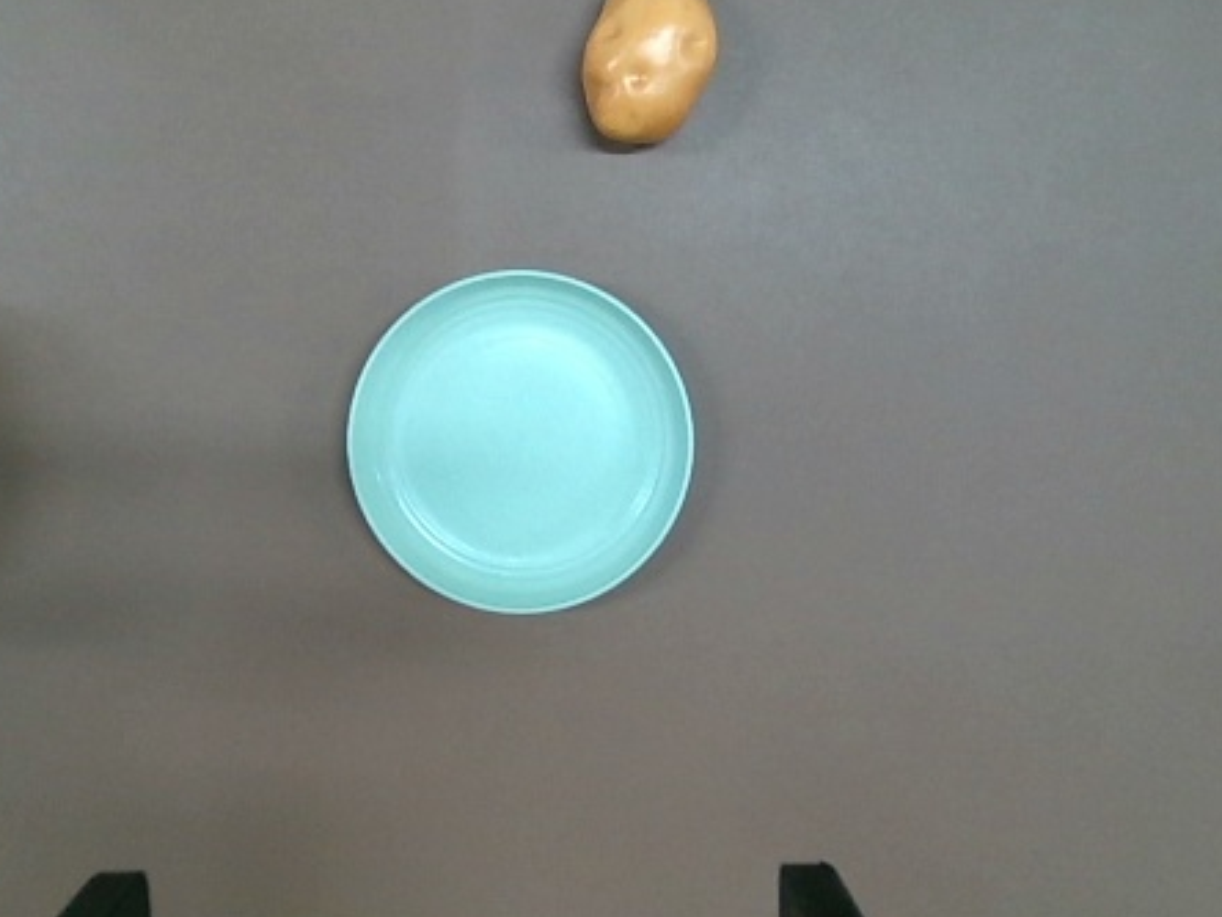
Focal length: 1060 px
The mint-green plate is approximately 19.7 cm in width.
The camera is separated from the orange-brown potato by 53.8 cm.
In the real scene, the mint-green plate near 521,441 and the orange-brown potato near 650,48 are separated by 22.4 cm, point to point.
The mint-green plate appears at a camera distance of 62.1 cm.
